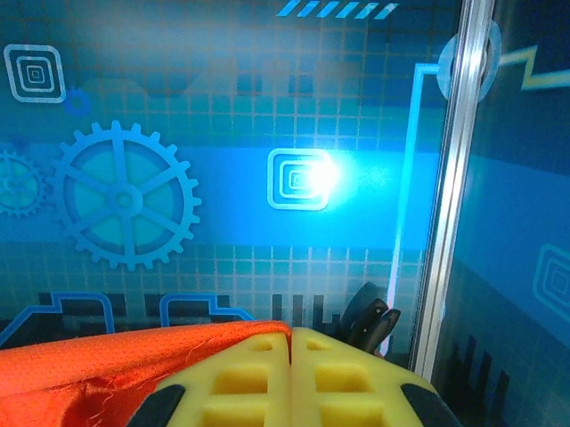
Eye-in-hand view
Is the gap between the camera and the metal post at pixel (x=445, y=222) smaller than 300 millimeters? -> No.
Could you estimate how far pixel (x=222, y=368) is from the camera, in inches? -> 2.7 inches.
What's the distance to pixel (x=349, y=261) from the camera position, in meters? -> 0.693 meters.
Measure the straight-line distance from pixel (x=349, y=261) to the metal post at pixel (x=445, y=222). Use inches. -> 7.5 inches.
